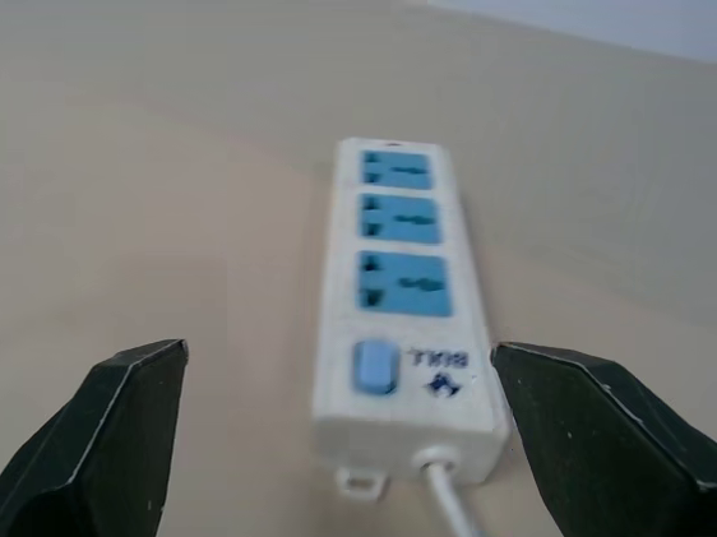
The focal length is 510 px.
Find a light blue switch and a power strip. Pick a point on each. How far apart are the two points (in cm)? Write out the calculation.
Light blue switch: pixel (375, 356), depth ≈ 15.4 cm
Power strip: pixel (408, 396), depth ≈ 15.1 cm
Offset across the image ≈ 1.5 cm
Depth offset = 15.4 − 15.1 = 0.3 cm
Straight-line distance = √(offset across the image² + depth offset²) = √(1.5² + 0.3²) = 1.5 cm
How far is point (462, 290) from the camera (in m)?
0.182
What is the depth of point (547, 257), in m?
0.256
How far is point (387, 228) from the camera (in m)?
0.206
